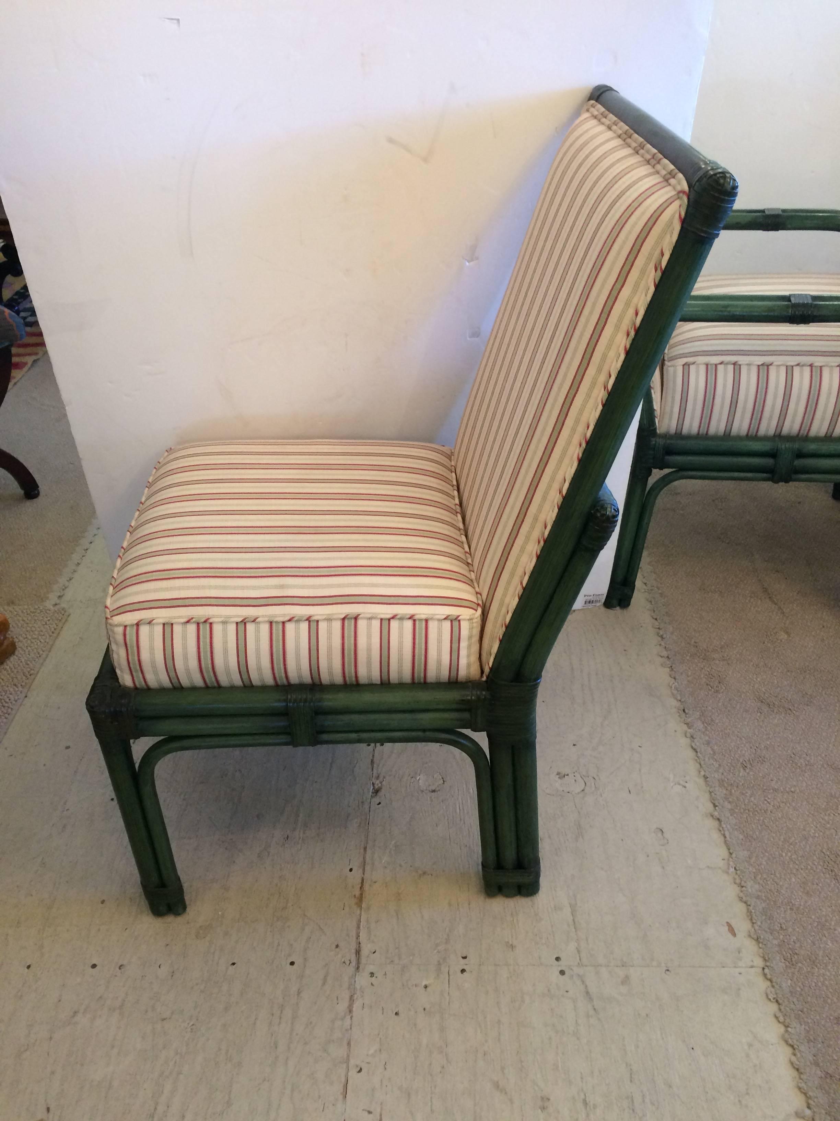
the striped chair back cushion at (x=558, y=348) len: 1.8 ft
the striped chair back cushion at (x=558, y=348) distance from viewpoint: 4.1 ft
